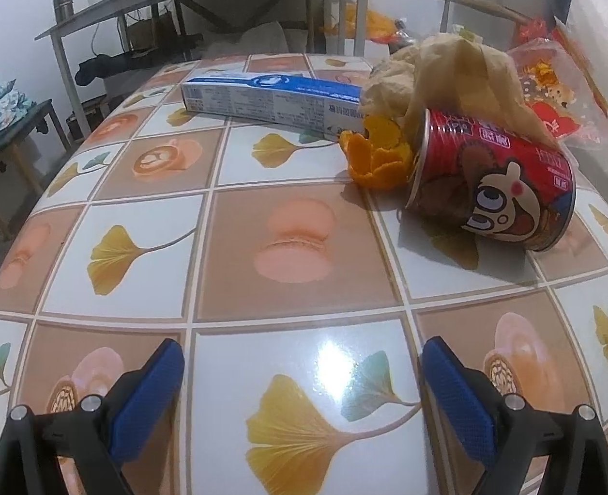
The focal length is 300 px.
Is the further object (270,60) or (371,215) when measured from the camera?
(270,60)

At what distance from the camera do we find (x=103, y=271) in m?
0.138

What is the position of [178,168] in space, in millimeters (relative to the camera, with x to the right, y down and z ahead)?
(-95, -60, 205)

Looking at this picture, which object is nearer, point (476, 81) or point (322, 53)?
point (476, 81)

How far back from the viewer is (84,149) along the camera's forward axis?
0.798 ft

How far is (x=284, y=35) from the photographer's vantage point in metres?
1.169

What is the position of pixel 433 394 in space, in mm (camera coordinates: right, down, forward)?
(49, 54, 93)

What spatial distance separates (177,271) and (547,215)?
193 millimetres

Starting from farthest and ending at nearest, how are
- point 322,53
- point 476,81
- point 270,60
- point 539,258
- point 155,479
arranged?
point 322,53, point 270,60, point 539,258, point 476,81, point 155,479

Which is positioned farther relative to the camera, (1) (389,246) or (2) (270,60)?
(2) (270,60)

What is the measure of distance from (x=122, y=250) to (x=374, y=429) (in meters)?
0.157

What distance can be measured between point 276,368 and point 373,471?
0.182 feet

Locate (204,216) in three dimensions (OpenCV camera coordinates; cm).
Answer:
(-5.9, -1.8, 16.7)

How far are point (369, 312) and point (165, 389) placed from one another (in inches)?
3.54

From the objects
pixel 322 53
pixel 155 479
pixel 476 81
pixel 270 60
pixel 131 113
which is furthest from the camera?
pixel 322 53

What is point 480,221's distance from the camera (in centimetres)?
13.2

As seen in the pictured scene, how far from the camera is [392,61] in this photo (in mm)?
155

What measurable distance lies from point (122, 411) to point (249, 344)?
0.062 metres

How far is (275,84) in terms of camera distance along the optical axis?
0.233 m

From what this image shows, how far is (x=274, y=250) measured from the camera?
0.151m

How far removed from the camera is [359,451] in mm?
87

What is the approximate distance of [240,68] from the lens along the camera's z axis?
404 millimetres

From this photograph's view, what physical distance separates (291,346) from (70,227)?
0.572 ft
